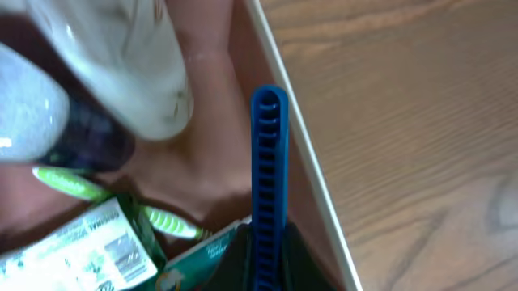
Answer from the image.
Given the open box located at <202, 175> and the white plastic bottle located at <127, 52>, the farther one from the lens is the open box.
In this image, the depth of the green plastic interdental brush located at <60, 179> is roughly 17.0 centimetres.
